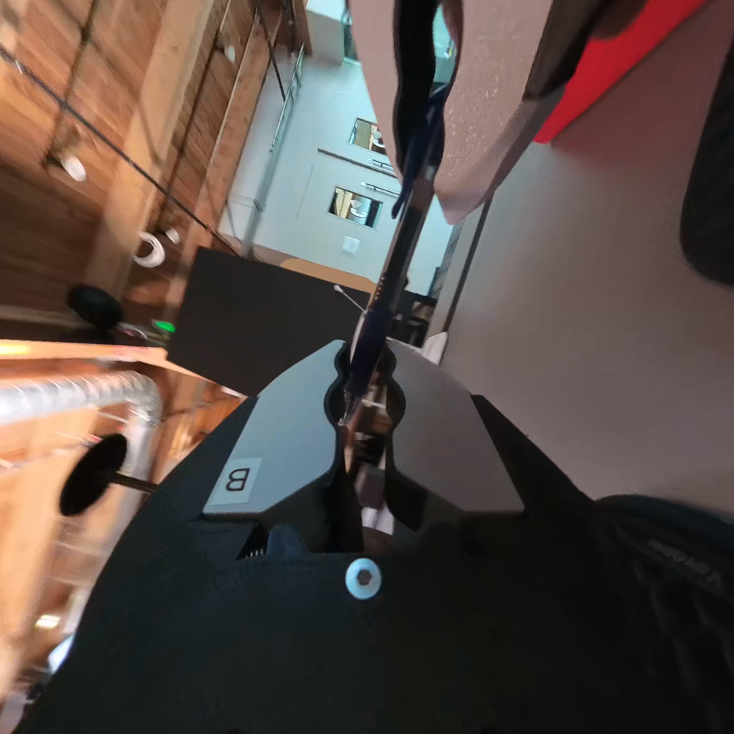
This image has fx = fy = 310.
From the lens, the grey table seen at column 595, row 317 is about 0.2 m away.
The distance between the lens and the spot at column 376, row 262 is 4.9 m.
The depth of the blue pen seen at column 393, row 258 is 0.1 m.
Along the camera's viewing axis, the spot at column 454, row 414 is 0.1 m out.
Along the camera's viewing axis, the red bin seen at column 615, row 59 is 0.3 m out.
Between the spot at column 203, row 115 and the spot at column 153, row 455, the one more in the foreground is the spot at column 203, row 115.
